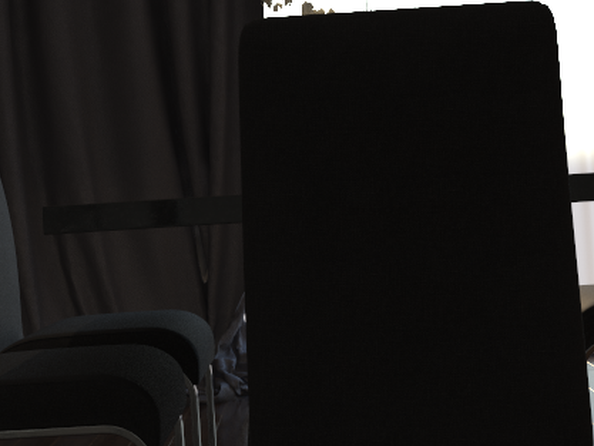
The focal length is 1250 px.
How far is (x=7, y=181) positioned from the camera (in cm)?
483

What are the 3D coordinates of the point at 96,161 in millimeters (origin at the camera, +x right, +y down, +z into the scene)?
(-808, -248, 5023)

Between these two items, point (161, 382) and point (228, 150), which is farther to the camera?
point (228, 150)

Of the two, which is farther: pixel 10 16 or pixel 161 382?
pixel 10 16

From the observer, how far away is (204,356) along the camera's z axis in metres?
2.83

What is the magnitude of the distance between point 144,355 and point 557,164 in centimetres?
105

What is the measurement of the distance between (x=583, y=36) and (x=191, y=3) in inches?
66.9

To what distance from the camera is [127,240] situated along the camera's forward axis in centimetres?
506

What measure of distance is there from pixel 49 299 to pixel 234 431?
1153 millimetres

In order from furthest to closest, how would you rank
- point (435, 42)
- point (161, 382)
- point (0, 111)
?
point (0, 111)
point (161, 382)
point (435, 42)

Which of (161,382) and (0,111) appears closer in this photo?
(161,382)

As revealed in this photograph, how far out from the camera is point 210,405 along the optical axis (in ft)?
10.2

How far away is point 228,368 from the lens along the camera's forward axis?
4.89 metres

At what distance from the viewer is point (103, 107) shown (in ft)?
16.6

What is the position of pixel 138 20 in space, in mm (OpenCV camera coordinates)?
(-636, -813, 4976)

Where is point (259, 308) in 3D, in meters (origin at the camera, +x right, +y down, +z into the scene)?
(-0.04, 0.10, 1.51)

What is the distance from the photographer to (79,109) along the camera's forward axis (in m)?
4.97

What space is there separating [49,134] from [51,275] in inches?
22.0

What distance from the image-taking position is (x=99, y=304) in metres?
4.98

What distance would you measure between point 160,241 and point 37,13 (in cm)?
104

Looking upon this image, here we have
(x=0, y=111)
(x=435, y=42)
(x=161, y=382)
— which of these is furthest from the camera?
(x=0, y=111)

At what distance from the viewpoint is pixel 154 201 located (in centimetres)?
177

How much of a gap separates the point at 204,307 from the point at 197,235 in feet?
0.98
